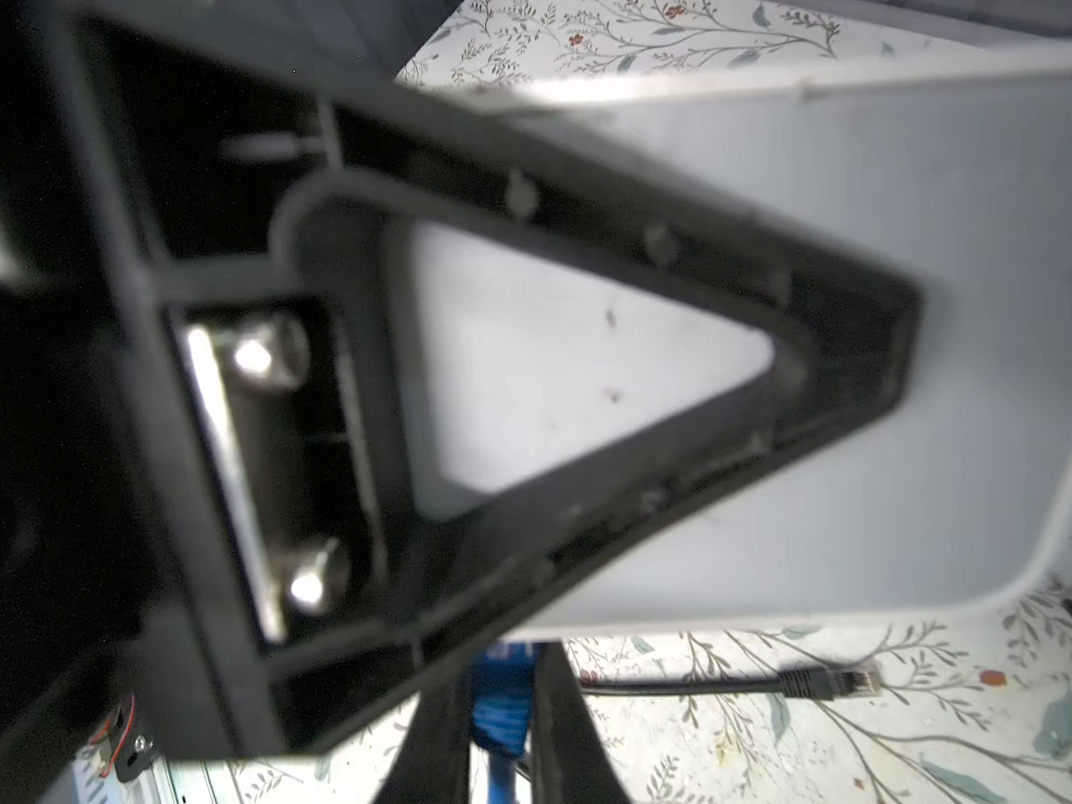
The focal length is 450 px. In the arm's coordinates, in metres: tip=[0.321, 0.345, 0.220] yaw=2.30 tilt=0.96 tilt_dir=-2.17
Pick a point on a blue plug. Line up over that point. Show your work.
Blue plug: at (496, 702)
Spot straight below the gripper: (499, 649)
Gap right in the image ~ 0.007 m
Gap up in the image ~ -0.006 m
Image right, in the arm's axes = (cos(yaw), sin(yaw)) = (cos(2.30), sin(2.30)) = (-0.666, 0.746)
Image up, in the arm's axes = (-sin(yaw), cos(yaw)) = (-0.746, -0.666)
Move = gap right * image right + gap up * image up = 0.007 * (-0.666, 0.746) + (-0.006) * (-0.746, -0.666) = (0.000, 0.009) m
New position = tip + move = (0.321, 0.345) + (0.000, 0.009) = (0.321, 0.354) m
Distance to move = sqrt(0.000**2 + 0.009**2) = 0.009 m
Lined up to begin with (within 0.02 m)? 0.009 < 0.02, so yes
